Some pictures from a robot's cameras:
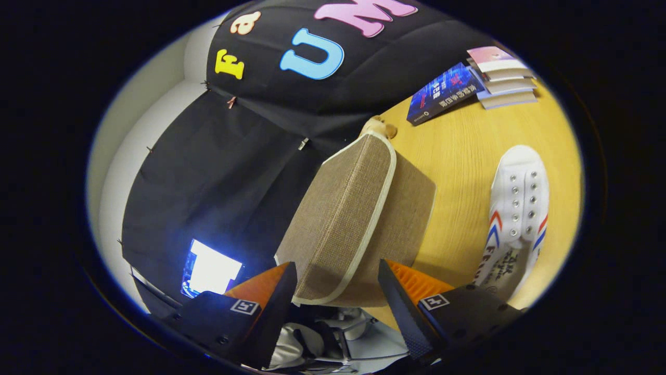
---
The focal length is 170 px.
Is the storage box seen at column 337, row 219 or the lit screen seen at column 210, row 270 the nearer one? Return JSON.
{"result": "storage box"}

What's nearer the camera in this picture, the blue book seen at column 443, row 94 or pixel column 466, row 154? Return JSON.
{"result": "pixel column 466, row 154"}

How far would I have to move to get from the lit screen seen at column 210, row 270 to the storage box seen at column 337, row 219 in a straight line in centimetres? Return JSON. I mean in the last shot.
{"result_cm": 89.6}

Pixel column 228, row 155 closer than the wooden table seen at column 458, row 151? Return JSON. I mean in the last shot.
{"result": false}

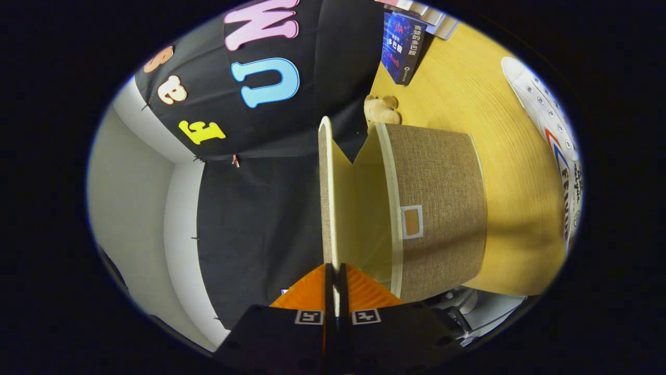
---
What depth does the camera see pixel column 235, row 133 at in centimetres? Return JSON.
{"result_cm": 92.2}

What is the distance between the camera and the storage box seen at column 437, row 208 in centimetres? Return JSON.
{"result_cm": 17.5}

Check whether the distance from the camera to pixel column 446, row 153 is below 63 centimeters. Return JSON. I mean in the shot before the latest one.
{"result": true}

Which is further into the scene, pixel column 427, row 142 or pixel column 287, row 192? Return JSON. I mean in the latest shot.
{"result": "pixel column 287, row 192"}

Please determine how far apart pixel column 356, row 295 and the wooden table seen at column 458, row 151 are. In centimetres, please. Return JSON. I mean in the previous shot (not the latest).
{"result_cm": 33.8}

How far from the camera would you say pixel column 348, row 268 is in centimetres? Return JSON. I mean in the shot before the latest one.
{"result_cm": 17.9}

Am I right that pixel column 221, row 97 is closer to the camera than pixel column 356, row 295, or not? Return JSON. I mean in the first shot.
{"result": false}

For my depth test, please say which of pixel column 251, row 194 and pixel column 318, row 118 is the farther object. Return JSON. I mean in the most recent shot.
{"result": "pixel column 251, row 194"}

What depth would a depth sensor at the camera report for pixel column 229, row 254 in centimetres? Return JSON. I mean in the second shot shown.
{"result_cm": 102.4}

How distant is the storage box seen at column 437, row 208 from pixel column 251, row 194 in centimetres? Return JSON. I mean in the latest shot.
{"result_cm": 121.9}

